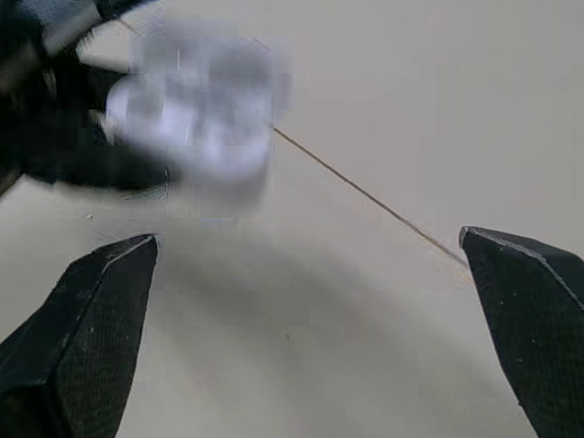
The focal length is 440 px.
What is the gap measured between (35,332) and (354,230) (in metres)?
0.244

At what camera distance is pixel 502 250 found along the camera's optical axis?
86 millimetres

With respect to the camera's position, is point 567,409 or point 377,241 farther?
point 377,241

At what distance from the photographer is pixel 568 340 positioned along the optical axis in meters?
0.068

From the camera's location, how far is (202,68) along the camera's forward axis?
140 mm

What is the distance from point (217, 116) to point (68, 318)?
84 millimetres

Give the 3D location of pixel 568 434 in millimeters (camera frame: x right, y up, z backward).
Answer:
(42, -33, -69)

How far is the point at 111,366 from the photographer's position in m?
0.073

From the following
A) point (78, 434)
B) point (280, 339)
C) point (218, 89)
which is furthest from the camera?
point (280, 339)

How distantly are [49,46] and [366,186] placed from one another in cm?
21.8

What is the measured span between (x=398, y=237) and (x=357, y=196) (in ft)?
0.151

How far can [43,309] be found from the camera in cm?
6.8

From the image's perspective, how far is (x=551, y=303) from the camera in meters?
0.072

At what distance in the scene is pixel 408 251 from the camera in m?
0.275

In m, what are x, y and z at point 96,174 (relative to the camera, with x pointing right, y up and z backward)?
(-0.065, 0.015, -0.141)

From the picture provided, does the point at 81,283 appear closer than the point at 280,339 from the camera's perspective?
Yes

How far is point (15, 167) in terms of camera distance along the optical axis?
0.151m

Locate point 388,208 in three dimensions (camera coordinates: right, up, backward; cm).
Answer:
(6.6, 0.8, -30.3)

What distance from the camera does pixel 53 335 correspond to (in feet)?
0.201

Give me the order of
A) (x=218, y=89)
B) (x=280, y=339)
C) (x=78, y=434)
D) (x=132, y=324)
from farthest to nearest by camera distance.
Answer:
(x=280, y=339)
(x=218, y=89)
(x=132, y=324)
(x=78, y=434)

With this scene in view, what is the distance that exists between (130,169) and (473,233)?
0.342ft

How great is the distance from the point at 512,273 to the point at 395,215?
21.7 cm
